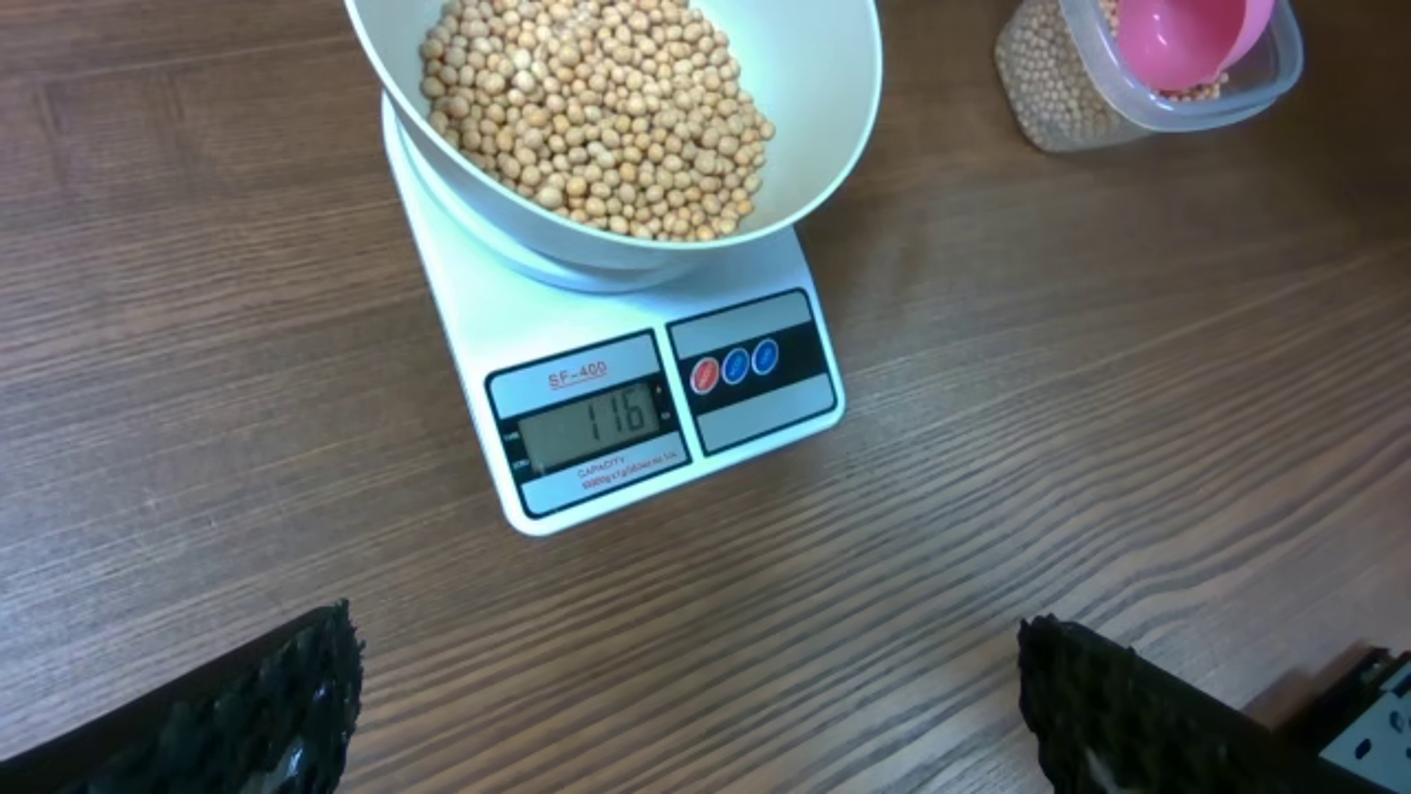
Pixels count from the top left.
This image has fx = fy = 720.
- Toward which side of the frame must the scale at (x=649, y=376) be moved to get to the pink scoop at (x=1182, y=36)? Choose left or right.
[1] right
[2] left
- 1
- If the robot picked up the pink scoop at (x=1182, y=36), which horizontal direction would it need to carry it to reach the display at (x=589, y=426)?
[1] right
[2] left
- 2
- Camera directions only: what left/right, up/down and forward/back move takes the white bowl at (x=805, y=43) to the scale at (x=649, y=376)?
[1] 59 millimetres to the left, 123 millimetres up, 15 millimetres forward
[2] 59 millimetres to the right, 123 millimetres up, 15 millimetres forward
[3] 59 millimetres to the left, 123 millimetres down, 15 millimetres forward
[4] 59 millimetres to the right, 123 millimetres down, 15 millimetres forward
- 3
- Which vertical direction in the frame gets the scale at (x=649, y=376) over to the pink scoop at (x=1182, y=36)?
[1] down
[2] up
- 2
- For moving the pink scoop at (x=1182, y=36) to the display at (x=589, y=426), state the direction in the image: up or down.
[1] down
[2] up
- 1
- Is the width of the display at (x=589, y=426) smaller than 40 millimetres?
[1] No
[2] Yes
- 2
